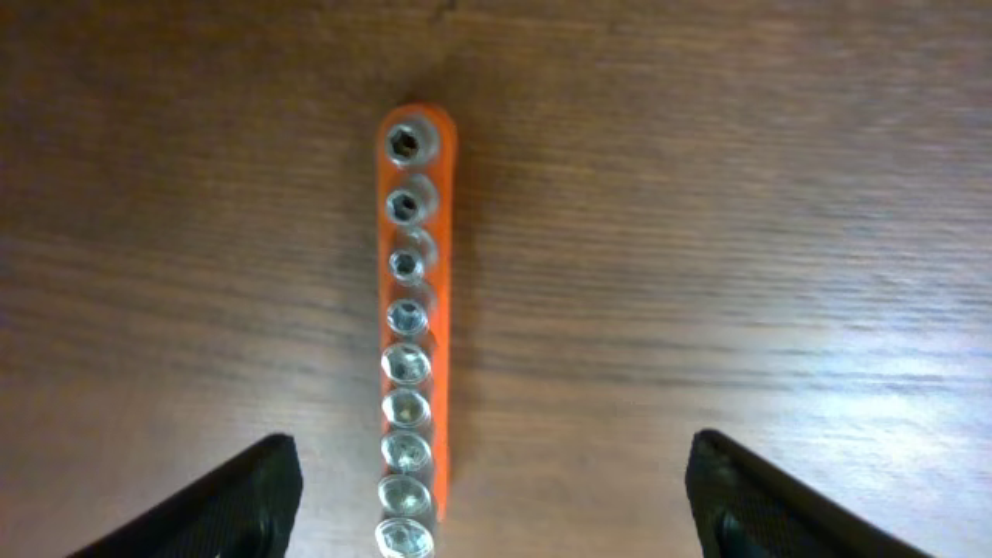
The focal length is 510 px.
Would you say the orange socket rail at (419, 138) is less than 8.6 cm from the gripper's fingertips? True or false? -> true
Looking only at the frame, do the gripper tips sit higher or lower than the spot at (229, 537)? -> higher
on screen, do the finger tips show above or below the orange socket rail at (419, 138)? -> below
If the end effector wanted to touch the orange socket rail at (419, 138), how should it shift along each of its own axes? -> left 1.5 cm, then up 5.4 cm, then forward 3.1 cm
